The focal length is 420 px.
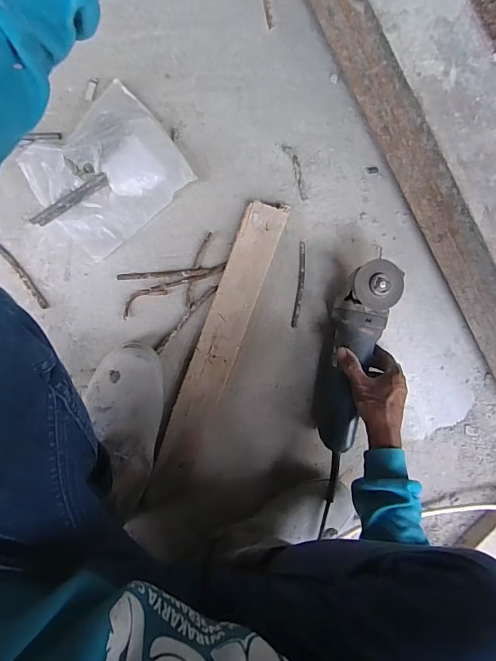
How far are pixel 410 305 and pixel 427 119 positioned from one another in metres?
0.273

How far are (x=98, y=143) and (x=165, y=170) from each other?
0.095 metres

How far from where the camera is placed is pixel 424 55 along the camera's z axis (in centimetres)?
51.2

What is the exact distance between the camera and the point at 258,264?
0.623m

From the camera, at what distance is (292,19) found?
2.059ft

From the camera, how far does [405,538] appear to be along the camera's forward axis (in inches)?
17.88

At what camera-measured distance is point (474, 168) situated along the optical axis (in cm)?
52.5

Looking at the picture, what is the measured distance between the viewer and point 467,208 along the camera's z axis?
1.742 feet

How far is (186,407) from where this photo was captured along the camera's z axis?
1.980 ft

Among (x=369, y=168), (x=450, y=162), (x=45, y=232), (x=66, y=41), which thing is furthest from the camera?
(x=369, y=168)

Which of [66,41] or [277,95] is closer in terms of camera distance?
[66,41]

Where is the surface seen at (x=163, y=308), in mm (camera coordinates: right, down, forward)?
(-122, -32, 606)

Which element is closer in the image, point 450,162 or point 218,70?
point 450,162

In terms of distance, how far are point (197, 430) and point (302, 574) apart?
11.63 inches

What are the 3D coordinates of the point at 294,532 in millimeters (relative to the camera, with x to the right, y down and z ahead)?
(64, 281, 584)

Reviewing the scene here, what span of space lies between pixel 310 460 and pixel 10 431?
19.69 inches

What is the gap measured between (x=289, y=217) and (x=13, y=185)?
391 millimetres

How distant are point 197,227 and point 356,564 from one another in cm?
47.0

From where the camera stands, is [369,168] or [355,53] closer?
[355,53]

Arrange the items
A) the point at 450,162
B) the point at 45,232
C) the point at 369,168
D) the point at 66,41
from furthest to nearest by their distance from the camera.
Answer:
the point at 369,168, the point at 45,232, the point at 450,162, the point at 66,41

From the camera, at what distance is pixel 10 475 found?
227 mm

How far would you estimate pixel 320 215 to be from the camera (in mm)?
649

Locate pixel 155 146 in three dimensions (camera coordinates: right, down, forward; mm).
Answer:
(-129, -259, 587)
